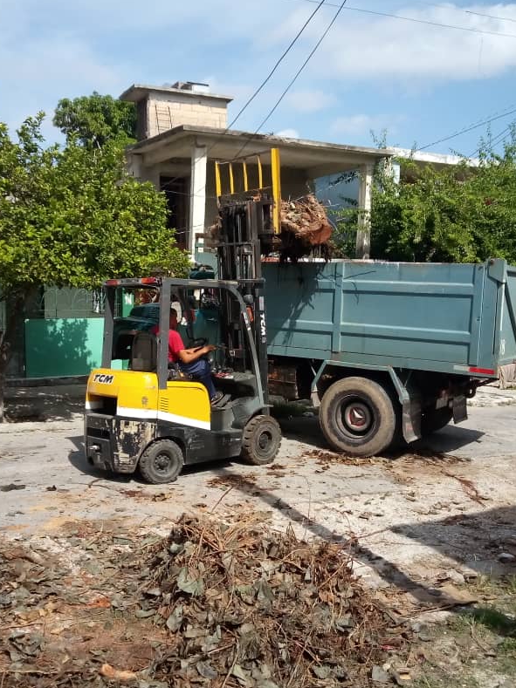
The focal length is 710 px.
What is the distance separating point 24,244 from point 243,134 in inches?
307

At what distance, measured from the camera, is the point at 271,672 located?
390 centimetres

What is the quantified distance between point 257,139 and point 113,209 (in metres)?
6.68

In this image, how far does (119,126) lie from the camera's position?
76.0ft

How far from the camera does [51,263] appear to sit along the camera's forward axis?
9.68 m

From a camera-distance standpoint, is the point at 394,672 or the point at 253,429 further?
the point at 253,429

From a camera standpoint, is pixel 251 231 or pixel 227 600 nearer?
pixel 227 600

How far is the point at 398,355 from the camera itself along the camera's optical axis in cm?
912

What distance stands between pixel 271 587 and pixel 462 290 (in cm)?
514

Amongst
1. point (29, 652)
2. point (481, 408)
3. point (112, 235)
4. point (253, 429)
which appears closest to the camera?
point (29, 652)

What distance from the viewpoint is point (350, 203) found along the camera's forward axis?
1955 cm

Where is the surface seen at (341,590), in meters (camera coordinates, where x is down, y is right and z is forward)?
(1.63, 0.55, 4.65)

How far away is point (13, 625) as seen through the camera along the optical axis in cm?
435

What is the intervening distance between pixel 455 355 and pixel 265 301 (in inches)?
122

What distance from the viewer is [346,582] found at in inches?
188

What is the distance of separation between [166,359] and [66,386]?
28.5ft

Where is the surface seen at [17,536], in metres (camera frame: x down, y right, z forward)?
(1.64, -2.04, 5.91)

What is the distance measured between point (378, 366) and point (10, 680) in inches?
253

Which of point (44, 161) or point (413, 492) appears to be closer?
point (413, 492)

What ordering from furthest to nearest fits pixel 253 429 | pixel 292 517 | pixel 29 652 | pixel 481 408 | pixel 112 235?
1. pixel 481 408
2. pixel 112 235
3. pixel 253 429
4. pixel 292 517
5. pixel 29 652

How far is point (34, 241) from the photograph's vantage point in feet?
30.8

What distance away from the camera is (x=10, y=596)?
4639mm

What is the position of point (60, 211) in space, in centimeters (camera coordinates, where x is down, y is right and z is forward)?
(-182, -271, 967)
